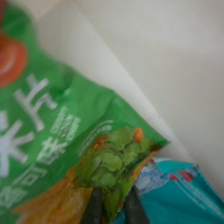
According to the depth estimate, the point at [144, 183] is 92mm from the camera.
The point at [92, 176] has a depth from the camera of 92mm.
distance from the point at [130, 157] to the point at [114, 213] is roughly 29mm
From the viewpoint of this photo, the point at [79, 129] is 87mm away.
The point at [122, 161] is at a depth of 92mm.
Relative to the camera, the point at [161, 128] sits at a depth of 95mm.
